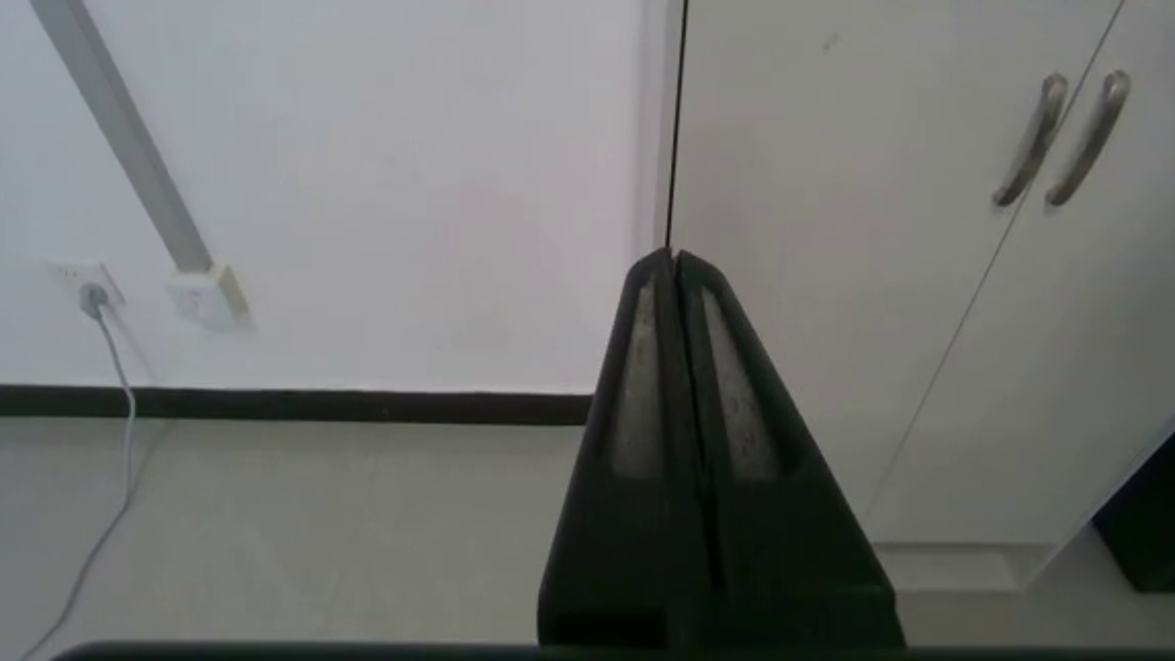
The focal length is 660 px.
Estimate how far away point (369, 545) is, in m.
0.91
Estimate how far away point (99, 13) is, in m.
0.65
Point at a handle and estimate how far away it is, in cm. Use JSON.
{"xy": [1116, 80], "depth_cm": 40.6}
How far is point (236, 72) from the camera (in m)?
0.69
